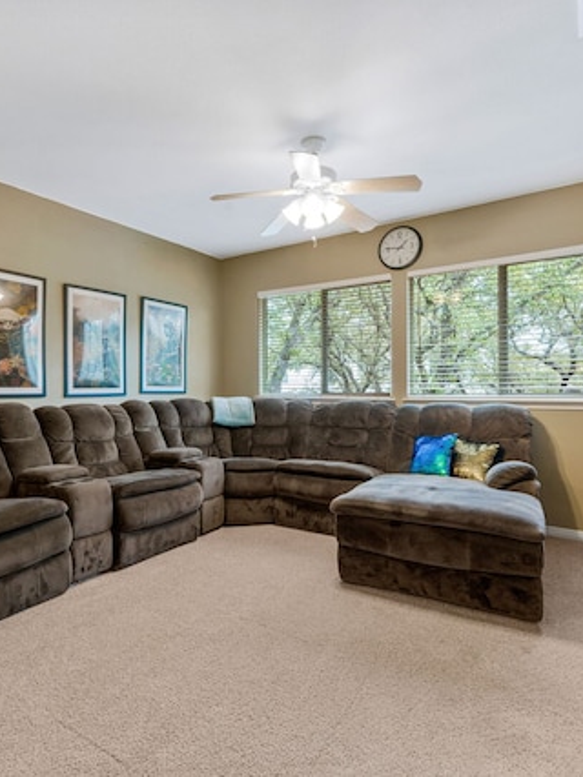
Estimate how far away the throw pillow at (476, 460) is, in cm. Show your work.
Opposite edges: (452, 460), (499, 460)
True size ≈ 35.0 cm
Size in the image = 499 - 452 = 47 px
Focal length ≈ 490 px
Depth = focal length × true size / size in the image = 490 × 35.0 / 47 = 364.9 cm
